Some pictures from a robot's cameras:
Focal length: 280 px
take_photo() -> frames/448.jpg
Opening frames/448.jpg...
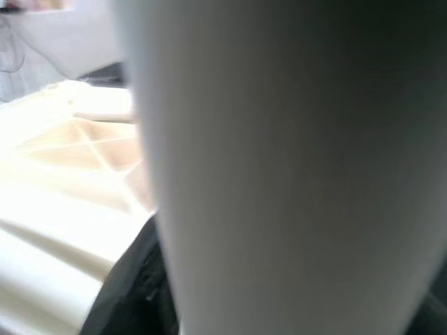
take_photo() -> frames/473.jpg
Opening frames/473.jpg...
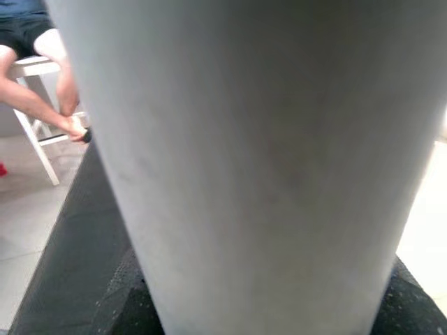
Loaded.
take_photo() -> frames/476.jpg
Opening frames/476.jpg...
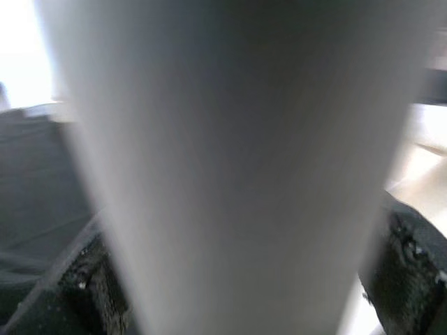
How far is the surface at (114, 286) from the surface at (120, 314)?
Around 7 millimetres, point to point.
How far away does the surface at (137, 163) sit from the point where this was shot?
I'd estimate 47 millimetres.
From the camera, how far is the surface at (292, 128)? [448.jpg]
The surface at (292, 128) sits about 52 millimetres away.
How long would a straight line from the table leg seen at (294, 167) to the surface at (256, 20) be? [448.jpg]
Roughly 27 millimetres.
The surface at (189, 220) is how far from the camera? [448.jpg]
63 millimetres.
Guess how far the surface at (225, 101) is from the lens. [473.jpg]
About 39 millimetres.
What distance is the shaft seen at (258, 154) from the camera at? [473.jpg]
Somewhere near 42 millimetres.
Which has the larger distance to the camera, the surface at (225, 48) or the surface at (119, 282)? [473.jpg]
The farther one is the surface at (119, 282).
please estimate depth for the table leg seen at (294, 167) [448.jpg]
Around 54 millimetres.
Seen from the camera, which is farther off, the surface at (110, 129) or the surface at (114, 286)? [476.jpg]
The farther one is the surface at (114, 286).
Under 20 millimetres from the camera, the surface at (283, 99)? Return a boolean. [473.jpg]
False
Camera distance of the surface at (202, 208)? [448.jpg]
About 62 millimetres from the camera.
